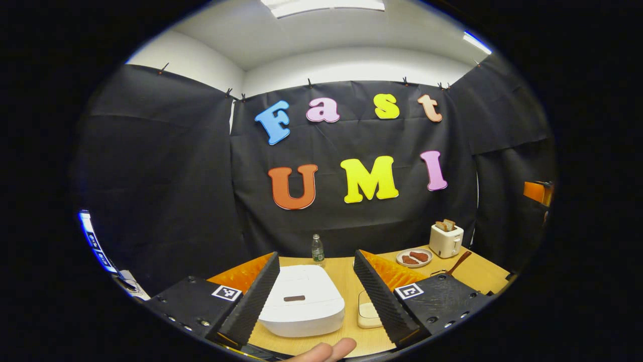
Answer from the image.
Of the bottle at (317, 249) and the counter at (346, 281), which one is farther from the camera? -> bottle
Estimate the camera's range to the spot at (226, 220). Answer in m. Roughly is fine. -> 0.82
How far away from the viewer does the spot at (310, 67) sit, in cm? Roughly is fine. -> 115
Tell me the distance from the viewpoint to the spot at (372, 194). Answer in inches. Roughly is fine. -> 37
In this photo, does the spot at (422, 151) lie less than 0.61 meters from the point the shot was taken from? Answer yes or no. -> No.
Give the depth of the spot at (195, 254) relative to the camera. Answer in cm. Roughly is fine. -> 59
